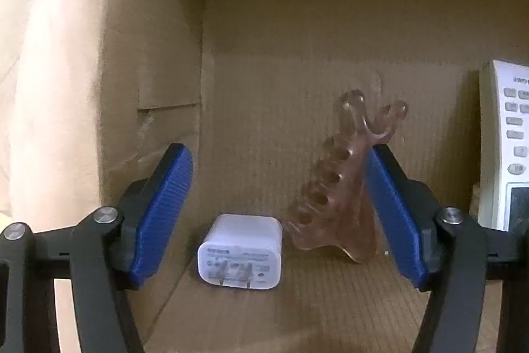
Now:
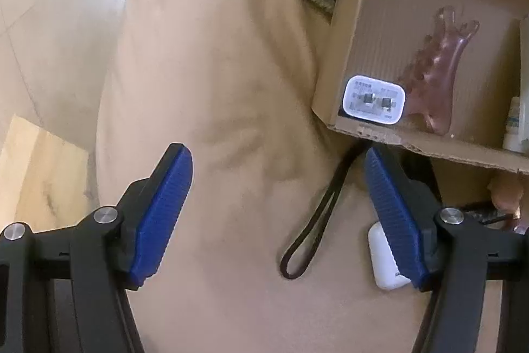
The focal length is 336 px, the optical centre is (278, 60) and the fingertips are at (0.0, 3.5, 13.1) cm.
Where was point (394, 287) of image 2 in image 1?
out of view
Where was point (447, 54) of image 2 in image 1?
[358, 163]
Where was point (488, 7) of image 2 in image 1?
[424, 66]
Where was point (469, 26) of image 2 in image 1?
[392, 110]
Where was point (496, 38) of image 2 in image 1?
[441, 111]
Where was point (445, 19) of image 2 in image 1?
[352, 110]
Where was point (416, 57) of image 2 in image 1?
[315, 171]
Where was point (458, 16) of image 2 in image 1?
[373, 96]
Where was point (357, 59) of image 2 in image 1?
[229, 192]
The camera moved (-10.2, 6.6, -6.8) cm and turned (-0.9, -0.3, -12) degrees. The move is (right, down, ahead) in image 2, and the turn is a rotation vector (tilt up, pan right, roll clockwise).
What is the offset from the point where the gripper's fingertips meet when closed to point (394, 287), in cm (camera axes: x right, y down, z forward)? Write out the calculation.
In image 1: out of view, so can't triangulate
Estimated depth: about 18.5 cm
Right of the camera: about 8.1 cm
Down from the camera: about 15.8 cm
Offset = (right, down, depth) - fingertips = (8.1, 15.8, 18.5) - (0.0, 3.5, 13.1) = (8.1, 12.3, 5.4) cm
Would the fingertips close on that exact spot? no
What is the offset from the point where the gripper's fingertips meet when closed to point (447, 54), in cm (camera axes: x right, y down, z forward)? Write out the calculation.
In image 1: (358, 163)
Lens distortion: large, but it mostly cancels out here
With the camera's turn undone = (358, 163) rotated by (0.9, 0.3, 12) degrees = (337, 172)
Disparity in y = 172 - 54 = 118 px
Pixels from centre = 172 - 60 = 112 px
Depth = (focal length * move down - pixels from centre * move ahead) / disparity = (336 * 6.6 - 112 * (-6.8)) / 118 = (2217.6 - (-761.6)) / 118 = 2979.2 / 118 = 25.2 cm
Right of the camera: about 13.9 cm
Down from the camera: about -0.6 cm
Offset = (right, down, depth) - fingertips = (13.9, -0.6, 25.2) - (0.0, 3.5, 13.1) = (13.9, -4.1, 12.1) cm
Would the fingertips close on that exact spot? no
